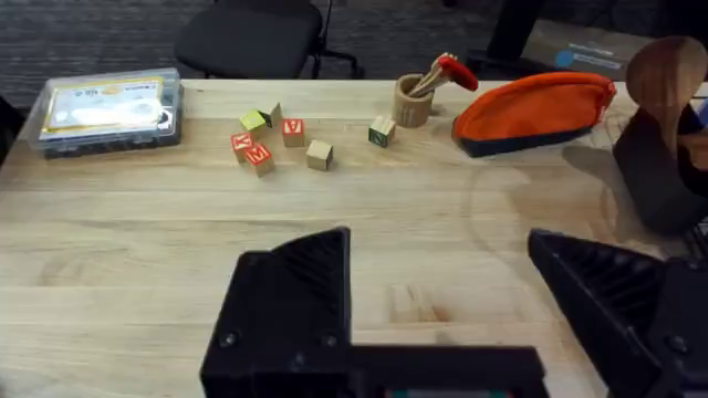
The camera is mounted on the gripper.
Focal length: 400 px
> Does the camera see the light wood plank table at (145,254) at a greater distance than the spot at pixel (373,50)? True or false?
false
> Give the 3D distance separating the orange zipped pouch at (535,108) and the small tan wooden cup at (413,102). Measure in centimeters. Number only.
17.4
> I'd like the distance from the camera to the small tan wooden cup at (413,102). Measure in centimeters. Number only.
58.5
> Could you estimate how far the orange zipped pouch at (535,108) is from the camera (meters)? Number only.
0.574
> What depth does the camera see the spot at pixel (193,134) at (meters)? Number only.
0.625
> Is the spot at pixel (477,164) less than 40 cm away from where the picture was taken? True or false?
false
